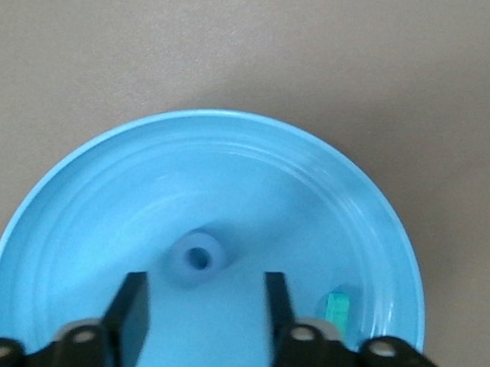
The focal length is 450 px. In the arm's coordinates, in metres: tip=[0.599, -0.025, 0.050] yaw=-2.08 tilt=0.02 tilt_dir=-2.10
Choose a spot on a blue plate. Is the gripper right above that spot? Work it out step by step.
Blue plate: at (204, 199)
Spot straight below the gripper: (209, 245)
Error right in the picture ~ -0.002 m
Error up in the picture ~ 0.022 m
Picture right, in the arm's axes = (cos(yaw), sin(yaw)) = (cos(-2.08), sin(-2.08)) = (-0.487, -0.873)
Picture up, in the arm's axes = (-sin(yaw), cos(yaw)) = (0.873, -0.487)
Move = error right * picture right + error up * picture up = -0.002 * (-0.487, -0.873) + 0.022 * (0.873, -0.487) = (0.020, -0.009) m
Target = tip + move = (0.599, -0.025) + (0.020, -0.009) = (0.619, -0.034) m
Distance to move = sqrt(0.020**2 + (-0.009)**2) = 0.022 m
Lined up (within 0.02 m)? 0.022 >= 0.02, so no
